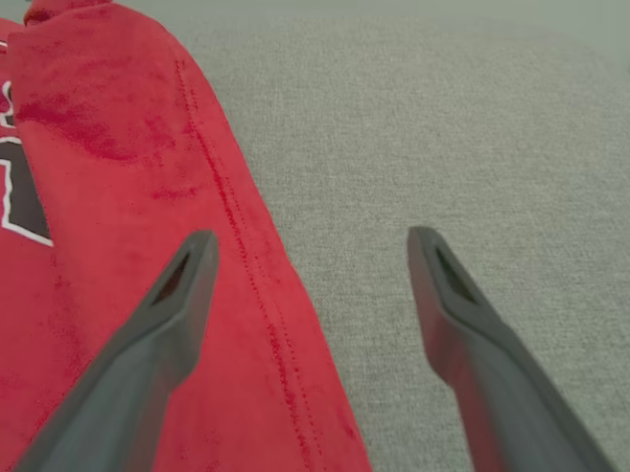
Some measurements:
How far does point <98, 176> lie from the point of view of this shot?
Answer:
189 millimeters.
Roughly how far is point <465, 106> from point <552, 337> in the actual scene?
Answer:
154 millimeters.
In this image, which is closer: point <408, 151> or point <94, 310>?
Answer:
Point <94, 310>.
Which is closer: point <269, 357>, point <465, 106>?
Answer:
Point <269, 357>.
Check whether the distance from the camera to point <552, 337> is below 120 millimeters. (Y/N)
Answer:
N.
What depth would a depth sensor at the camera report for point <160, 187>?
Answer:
194 millimeters.
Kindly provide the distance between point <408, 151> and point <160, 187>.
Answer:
124 millimeters.
